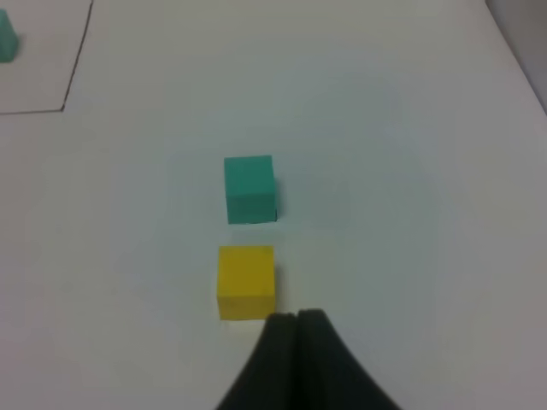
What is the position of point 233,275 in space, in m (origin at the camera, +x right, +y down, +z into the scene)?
(-0.029, 0.049, 0.365)

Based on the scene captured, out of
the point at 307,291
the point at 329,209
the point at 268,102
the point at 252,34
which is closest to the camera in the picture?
the point at 307,291

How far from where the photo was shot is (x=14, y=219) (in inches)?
17.17

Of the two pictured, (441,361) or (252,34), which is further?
(252,34)

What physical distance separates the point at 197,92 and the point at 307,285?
251mm

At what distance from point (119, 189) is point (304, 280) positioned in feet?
0.604

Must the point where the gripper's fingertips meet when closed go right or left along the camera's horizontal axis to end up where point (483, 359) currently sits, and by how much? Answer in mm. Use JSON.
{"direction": "right", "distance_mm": 145}

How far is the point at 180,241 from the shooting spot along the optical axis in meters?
0.428

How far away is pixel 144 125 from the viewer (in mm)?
511

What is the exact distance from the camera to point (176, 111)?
1.723ft

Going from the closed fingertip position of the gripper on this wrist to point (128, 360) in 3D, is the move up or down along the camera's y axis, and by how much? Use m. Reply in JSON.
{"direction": "down", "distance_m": 0.078}

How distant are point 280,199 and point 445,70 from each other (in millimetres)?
263

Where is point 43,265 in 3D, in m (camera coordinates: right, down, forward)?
(-0.181, 0.046, 0.410)

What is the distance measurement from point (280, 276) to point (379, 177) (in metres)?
0.140

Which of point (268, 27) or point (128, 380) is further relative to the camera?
point (268, 27)

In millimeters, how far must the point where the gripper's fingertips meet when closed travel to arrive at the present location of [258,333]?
269

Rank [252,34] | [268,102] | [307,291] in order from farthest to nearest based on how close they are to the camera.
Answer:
[252,34], [268,102], [307,291]

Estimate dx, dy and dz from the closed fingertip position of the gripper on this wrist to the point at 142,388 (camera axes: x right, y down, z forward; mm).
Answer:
(-92, 93, 233)

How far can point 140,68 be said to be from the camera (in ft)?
1.858

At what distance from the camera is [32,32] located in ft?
1.973

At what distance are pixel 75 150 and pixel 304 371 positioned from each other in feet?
1.449

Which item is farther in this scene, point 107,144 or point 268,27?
point 268,27

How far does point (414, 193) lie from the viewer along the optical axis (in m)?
0.467

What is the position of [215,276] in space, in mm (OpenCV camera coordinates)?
(-47, 55, 409)

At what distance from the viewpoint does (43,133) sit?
0.500 meters

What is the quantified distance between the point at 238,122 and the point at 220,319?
8.41 inches

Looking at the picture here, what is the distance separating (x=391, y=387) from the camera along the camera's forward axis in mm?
359
